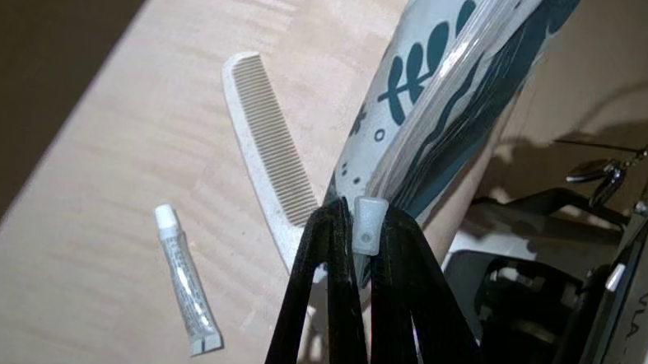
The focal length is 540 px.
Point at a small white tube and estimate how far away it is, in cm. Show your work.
Location: (200, 325)
Opposite edges: (168, 204), (207, 352)
Span in the image = √((207 - 168)² + (352 - 204)²) = 153 px
Physical span ≈ 7.3 cm
Distance from the camera = focal length × physical span / span in the image = 540 × 7.3 / 153 = 25.8 cm
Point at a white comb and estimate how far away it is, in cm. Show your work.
Location: (288, 199)
Opposite edges: (247, 168), (295, 148)
Span in the image = √((295 - 247)² + (168 - 148)²) = 52 px
Physical span ≈ 2.7 cm
Distance from the camera = focal length × physical span / span in the image = 540 × 2.7 / 52 = 28.0 cm
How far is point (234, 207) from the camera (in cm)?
26.8
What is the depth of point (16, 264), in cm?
26.1
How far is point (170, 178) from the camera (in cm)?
27.1
